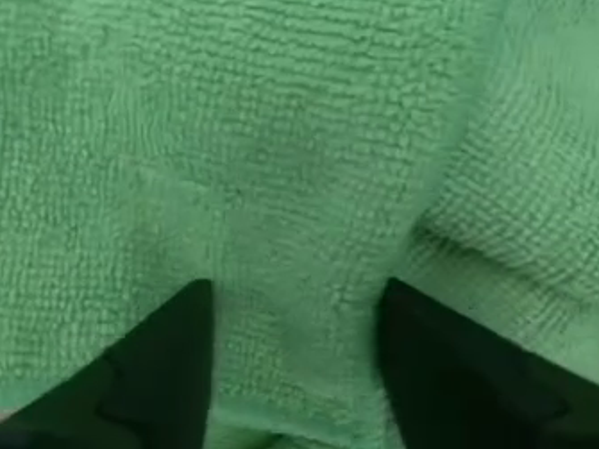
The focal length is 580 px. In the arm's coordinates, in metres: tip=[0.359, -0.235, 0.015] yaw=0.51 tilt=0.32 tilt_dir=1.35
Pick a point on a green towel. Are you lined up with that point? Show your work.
Green towel: at (283, 238)
Spot straight below the gripper: (297, 308)
Gap right in the image ≈ -0.006 m
Gap up in the image ≈ 0.015 m
Image right, in the arm's axes = (cos(yaw), sin(yaw)) = (cos(0.51), sin(0.51)) = (0.873, 0.488)
Image up, in the arm's axes = (-sin(yaw), cos(yaw)) = (-0.488, 0.873)
Move = gap right * image right + gap up * image up = -0.006 * (0.873, 0.488) + 0.015 * (-0.488, 0.873) = (-0.013, 0.010) m
Target = tip + move = (0.359, -0.235) + (-0.013, 0.010) = (0.346, -0.225) m
Distance to move = sqrt((-0.013)^2 + 0.010^2) = 0.016 m
Lined up (within 0.02 m)? 0.016 < 0.02, so yes
